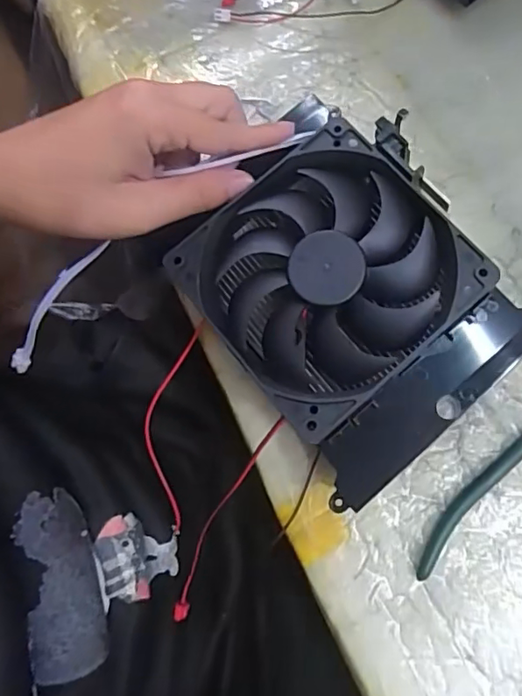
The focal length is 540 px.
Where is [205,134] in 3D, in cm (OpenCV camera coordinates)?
(-2.6, -10.7, 26.5)

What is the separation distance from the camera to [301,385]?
25.9cm

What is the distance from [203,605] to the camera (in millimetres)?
471

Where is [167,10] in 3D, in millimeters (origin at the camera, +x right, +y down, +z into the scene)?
(-73, -272, 421)

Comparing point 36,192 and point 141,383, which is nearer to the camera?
point 36,192

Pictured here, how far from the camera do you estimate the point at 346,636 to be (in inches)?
12.06

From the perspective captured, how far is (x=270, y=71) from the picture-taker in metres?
0.395

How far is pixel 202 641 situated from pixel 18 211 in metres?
0.351

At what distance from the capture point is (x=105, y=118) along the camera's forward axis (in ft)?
0.814

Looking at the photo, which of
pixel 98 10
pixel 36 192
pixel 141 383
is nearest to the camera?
pixel 36 192

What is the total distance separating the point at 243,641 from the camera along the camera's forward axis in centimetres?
47.0

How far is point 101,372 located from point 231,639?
24.7cm

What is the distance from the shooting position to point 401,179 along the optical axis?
25.8cm

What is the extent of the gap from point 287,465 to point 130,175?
18.1 cm

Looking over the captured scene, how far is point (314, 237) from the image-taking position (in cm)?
26.4

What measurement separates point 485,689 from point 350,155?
28.1 centimetres

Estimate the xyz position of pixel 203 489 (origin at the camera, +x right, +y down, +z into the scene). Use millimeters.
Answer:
(-44, 118, 512)

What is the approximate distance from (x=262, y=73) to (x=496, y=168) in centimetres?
19.1

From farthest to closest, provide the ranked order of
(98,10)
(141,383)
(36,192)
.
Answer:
(141,383) > (98,10) > (36,192)

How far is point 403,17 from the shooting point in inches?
15.05

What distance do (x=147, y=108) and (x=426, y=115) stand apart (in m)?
0.215

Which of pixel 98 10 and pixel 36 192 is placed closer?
pixel 36 192

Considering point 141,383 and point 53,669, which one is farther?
point 141,383
